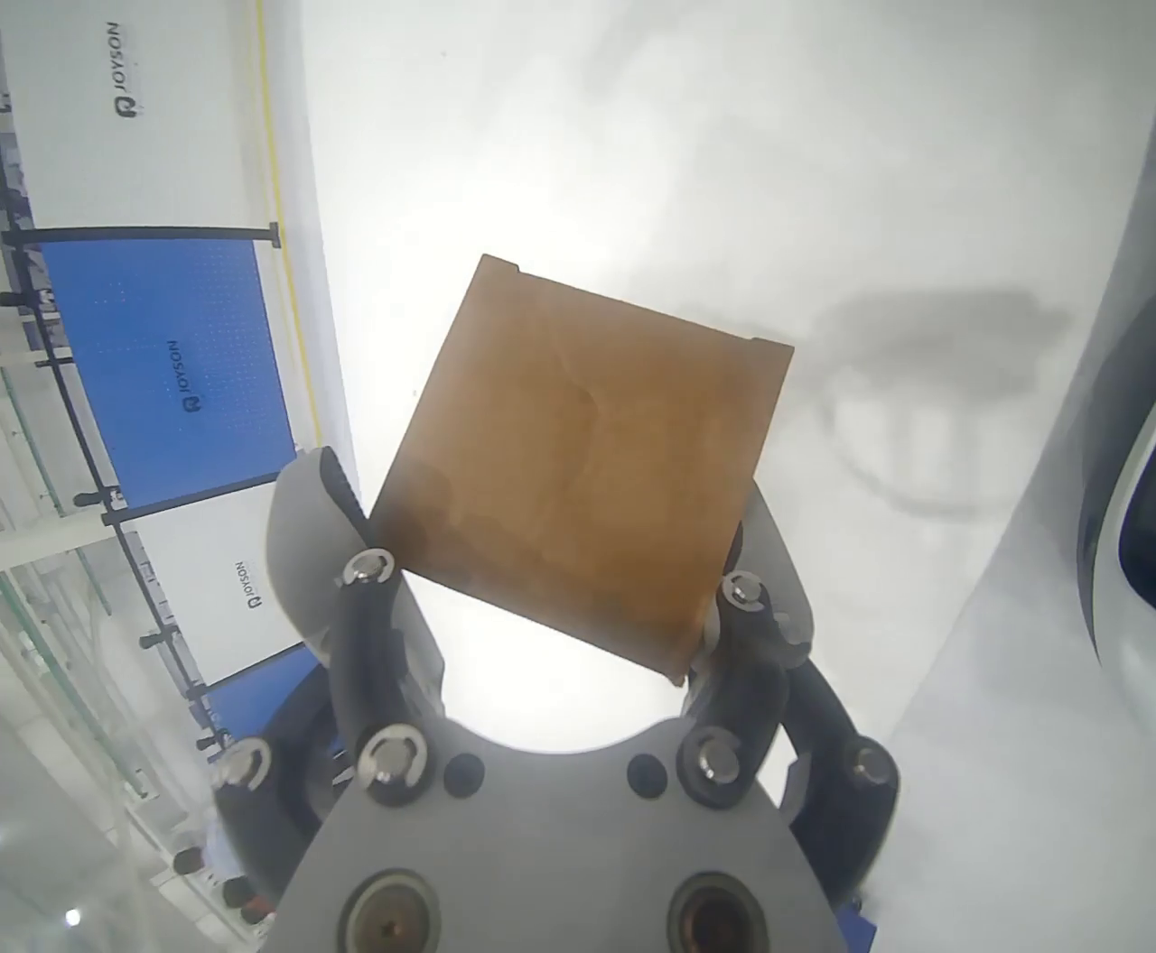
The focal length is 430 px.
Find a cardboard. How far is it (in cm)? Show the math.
Position in the image: (572, 471)
Endpoints: (425, 386), (739, 517)
Apparent span = sqrt((739 - 425)**2 + (517 - 386)**2) = 340 px
Physical span ~ 8.3 cm
Distance from the camera = focal length * physical span / apparent span = 430 * 8.3 / 340 = 10.5 cm
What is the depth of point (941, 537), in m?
0.16
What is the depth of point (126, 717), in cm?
358.5
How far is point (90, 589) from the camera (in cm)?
318.1
